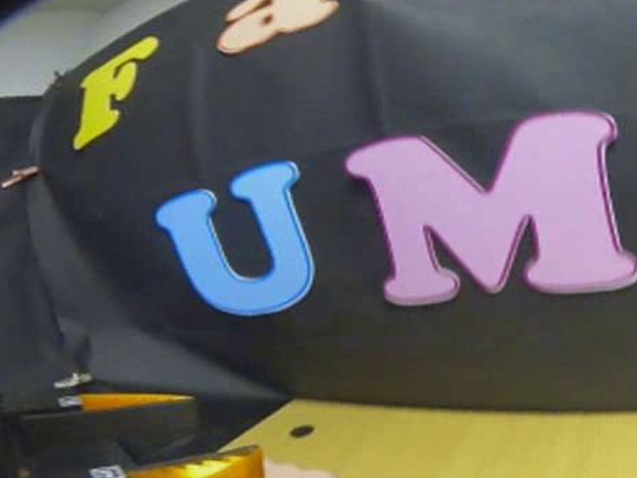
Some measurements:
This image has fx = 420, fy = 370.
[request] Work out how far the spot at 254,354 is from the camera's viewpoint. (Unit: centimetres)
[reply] Around 87.8 centimetres.
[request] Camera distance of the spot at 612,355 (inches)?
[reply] I'd estimate 18.8 inches.
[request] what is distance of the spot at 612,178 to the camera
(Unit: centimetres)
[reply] Roughly 42.9 centimetres from the viewpoint.
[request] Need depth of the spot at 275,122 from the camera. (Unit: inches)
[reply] It's about 27.0 inches away.
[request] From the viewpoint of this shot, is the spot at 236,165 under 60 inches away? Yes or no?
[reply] yes
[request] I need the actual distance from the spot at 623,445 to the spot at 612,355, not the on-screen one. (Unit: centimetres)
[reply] Roughly 16.4 centimetres in a straight line.
